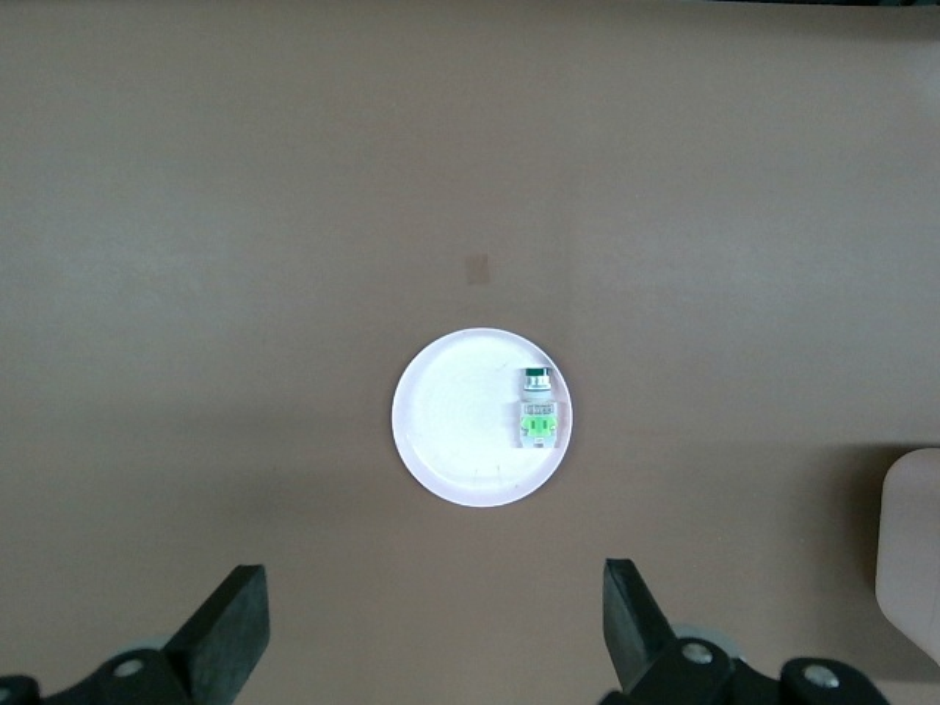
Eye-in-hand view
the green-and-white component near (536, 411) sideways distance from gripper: Right by 7 cm.
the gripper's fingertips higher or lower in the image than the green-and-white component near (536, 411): Lower.
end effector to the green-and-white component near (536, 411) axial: 41 cm.
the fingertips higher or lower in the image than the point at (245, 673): Higher.
